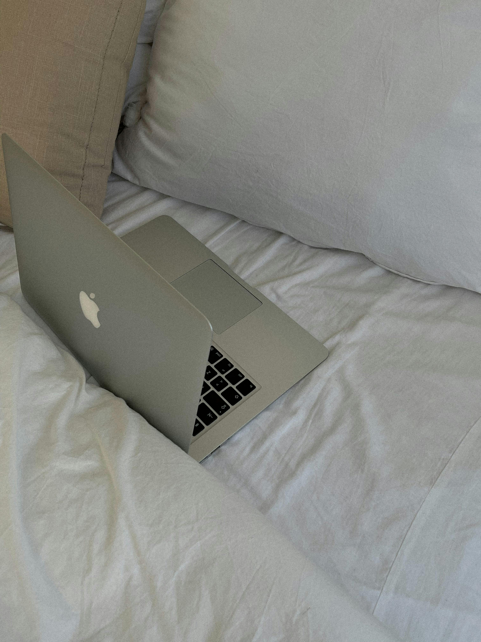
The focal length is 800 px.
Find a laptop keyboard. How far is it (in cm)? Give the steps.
Pixel: (221, 390)
Opposite edges: (195, 436), (233, 362)
Size in pixels = sqrt((233 - 195)**2 + (436 - 362)**2) = 83 px
Real size ~ 9.5 cm
Distance = focal length * real size / size in pixels = 800 * 9.5 / 83 = 91.6 cm
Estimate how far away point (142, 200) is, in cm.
113.3
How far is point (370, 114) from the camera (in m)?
0.917
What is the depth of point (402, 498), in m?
0.839
